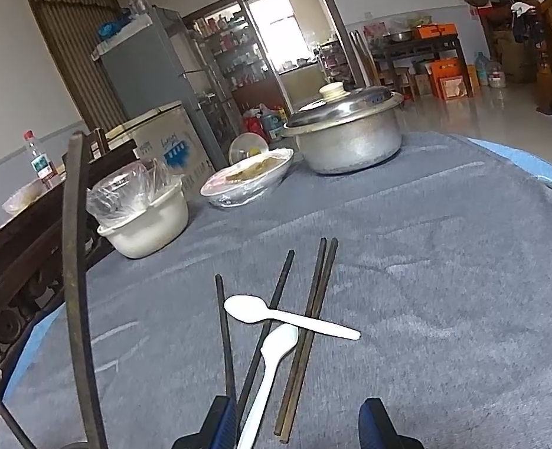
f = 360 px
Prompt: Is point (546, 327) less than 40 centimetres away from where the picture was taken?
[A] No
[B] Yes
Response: [B] Yes

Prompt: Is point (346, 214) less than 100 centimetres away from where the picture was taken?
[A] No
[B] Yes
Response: [B] Yes

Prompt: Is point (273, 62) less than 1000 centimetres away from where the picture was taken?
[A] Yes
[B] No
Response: [A] Yes

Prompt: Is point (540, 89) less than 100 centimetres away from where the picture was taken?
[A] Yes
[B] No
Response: [B] No

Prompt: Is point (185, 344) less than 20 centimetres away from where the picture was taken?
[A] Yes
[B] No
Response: [B] No

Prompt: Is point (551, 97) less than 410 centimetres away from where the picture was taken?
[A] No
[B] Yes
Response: [B] Yes

